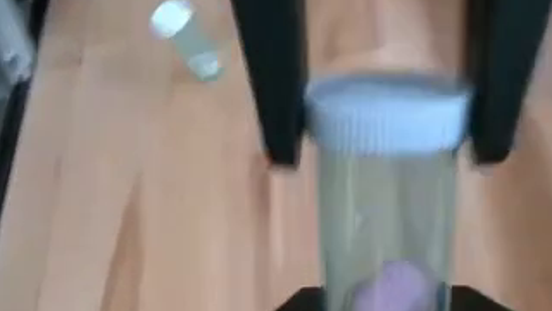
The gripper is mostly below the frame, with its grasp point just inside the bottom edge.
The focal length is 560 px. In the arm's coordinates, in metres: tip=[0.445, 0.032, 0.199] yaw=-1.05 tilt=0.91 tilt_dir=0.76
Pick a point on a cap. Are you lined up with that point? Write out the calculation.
Cap: pixel (380, 111)
Going straight down, the gripper lands at: (393, 306)
Offset right in the image ≈ 0.008 m, ignoring height (the point only appears left of the landing spot because of the viewpoint)
Offset up in the image ≈ 0.015 m
Image right, in the arm's axes = (cos(yaw), sin(yaw)) = (cos(-1.05), sin(-1.05)) = (0.498, -0.867)
Image up, in the arm's axes = (-sin(yaw), cos(yaw)) = (0.867, 0.498)
Move = offset right · image right + offset up · image up = 0.008 · (0.498, -0.867) + 0.015 · (0.867, 0.498) = (0.017, 0.001) m
New position = tip + move = (0.445, 0.032) + (0.017, 0.001) = (0.462, 0.033) m
Distance to move = √(0.017² + 0.001²) = 0.017 m
Lined up (within 0.02 m)? 0.017 < 0.02, so yes
